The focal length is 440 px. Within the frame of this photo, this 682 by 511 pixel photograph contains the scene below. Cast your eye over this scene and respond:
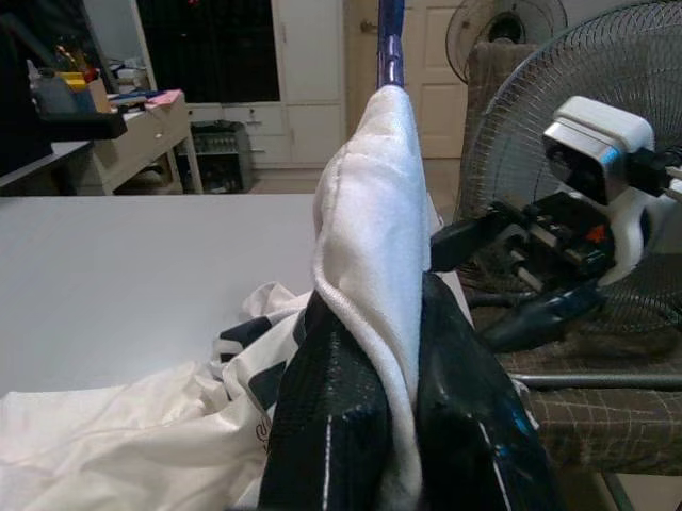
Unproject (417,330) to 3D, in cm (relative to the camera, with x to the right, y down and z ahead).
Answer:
(1.1, 1.1, 6.5)

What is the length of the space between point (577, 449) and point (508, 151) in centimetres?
49.7

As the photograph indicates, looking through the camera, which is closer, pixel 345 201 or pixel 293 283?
pixel 345 201

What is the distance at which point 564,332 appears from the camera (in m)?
0.209

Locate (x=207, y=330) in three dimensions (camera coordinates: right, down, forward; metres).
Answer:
(-0.128, 0.070, 0.402)

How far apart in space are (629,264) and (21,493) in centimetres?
38.5

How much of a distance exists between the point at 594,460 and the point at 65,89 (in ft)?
4.282

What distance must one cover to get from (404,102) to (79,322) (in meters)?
0.433

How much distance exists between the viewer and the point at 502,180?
2.069 ft

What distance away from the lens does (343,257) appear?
0.069m

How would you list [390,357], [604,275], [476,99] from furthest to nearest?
1. [476,99]
2. [604,275]
3. [390,357]

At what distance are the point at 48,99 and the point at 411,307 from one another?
1.208 metres

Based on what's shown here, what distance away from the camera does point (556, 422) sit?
2.218 ft

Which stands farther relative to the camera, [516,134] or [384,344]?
[516,134]

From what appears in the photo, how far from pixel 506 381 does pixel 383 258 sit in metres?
0.025

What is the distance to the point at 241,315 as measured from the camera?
0.419m

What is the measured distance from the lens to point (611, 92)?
0.563 meters

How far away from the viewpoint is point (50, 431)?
0.298m

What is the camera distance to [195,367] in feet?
1.160

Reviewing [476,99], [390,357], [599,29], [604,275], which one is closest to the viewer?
[390,357]

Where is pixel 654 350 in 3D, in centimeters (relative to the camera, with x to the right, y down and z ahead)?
(57.1, 17.2, 77.4)

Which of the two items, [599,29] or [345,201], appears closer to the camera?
[345,201]

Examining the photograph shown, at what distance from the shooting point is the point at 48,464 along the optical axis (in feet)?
0.900
